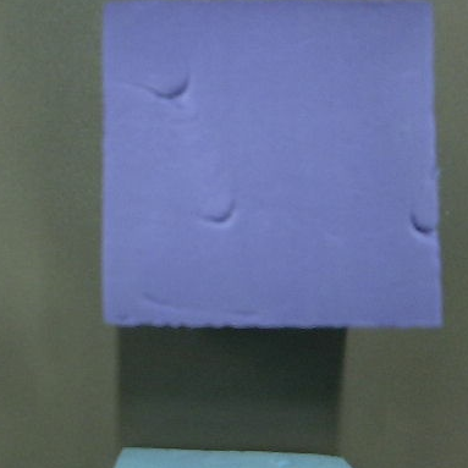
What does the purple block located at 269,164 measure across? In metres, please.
about 0.060 metres
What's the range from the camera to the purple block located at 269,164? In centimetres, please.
about 10.2 centimetres
